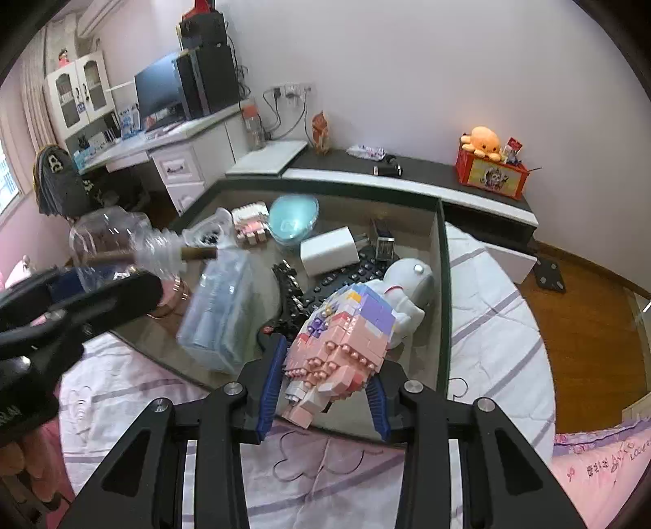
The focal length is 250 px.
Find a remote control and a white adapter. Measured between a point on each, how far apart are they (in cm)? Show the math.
Remote control: pixel (325, 285), depth ≈ 21.8 cm
White adapter: pixel (329, 246), depth ≈ 21.8 cm
Difference across the image ≈ 3.3 cm
Depth difference = 21.8 - 21.8 = 0.0 cm
Distance = √(difference across the image² + depth difference²) = √(3.3² + 0.0²) = 3.3 cm
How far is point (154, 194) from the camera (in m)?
1.954
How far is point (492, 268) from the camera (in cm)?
23.6
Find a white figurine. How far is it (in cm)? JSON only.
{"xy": [406, 285], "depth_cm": 17.1}
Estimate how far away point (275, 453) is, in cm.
14.7
